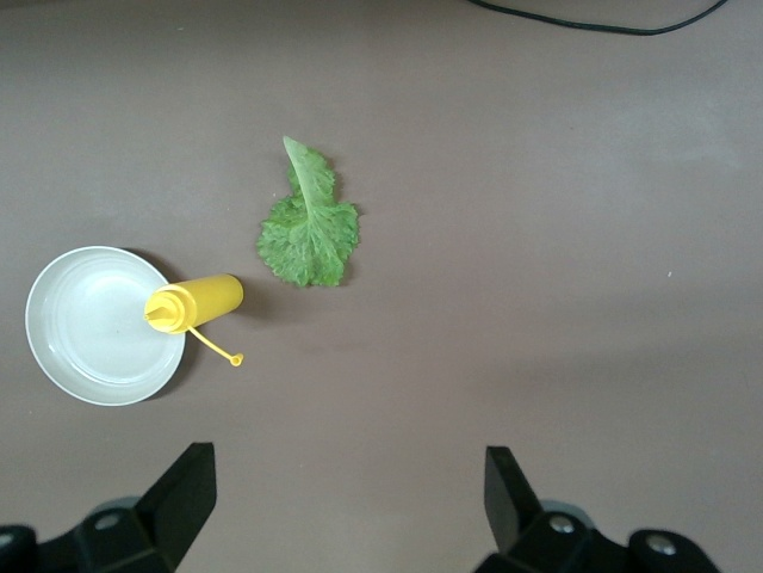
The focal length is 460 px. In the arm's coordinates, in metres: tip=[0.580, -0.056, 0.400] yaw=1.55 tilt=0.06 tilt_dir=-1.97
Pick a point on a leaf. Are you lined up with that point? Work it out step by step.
Leaf: at (308, 239)
Going straight down, the gripper lands at: (389, 306)
Offset right in the picture: about -0.094 m
Offset up in the picture: about 0.081 m
Picture right, in the arm's axes = (cos(yaw), sin(yaw)) = (cos(1.55), sin(1.55)) = (0.021, 1.000)
Picture up, in the arm's axes = (-sin(yaw), cos(yaw)) = (-1.000, 0.021)
Move = offset right * picture right + offset up * picture up = -0.094 * (0.021, 1.000) + 0.081 * (-1.000, 0.021) = (-0.083, -0.092) m
Target = tip + move = (0.580, -0.056) + (-0.083, -0.092) = (0.497, -0.148) m
Length of the move = sqrt((-0.083)^2 + (-0.092)^2) = 0.124 m
Lined up (within 0.02 m)? 0.124 >= 0.02, so no
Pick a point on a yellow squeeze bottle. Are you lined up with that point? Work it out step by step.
Yellow squeeze bottle: at (179, 307)
Going straight down, the gripper lands at: (389, 306)
Offset right in the picture: about -0.186 m
Offset up in the picture: about 0.020 m
Picture right, in the arm's axes = (cos(yaw), sin(yaw)) = (cos(1.55), sin(1.55)) = (0.021, 1.000)
Picture up, in the arm's axes = (-sin(yaw), cos(yaw)) = (-1.000, 0.021)
Move = offset right * picture right + offset up * picture up = -0.186 * (0.021, 1.000) + 0.020 * (-1.000, 0.021) = (-0.024, -0.186) m
Target = tip + move = (0.580, -0.056) + (-0.024, -0.186) = (0.556, -0.242) m
Length of the move = sqrt((-0.024)^2 + (-0.186)^2) = 0.188 m
Lined up (within 0.02 m)? 0.188 >= 0.02, so no
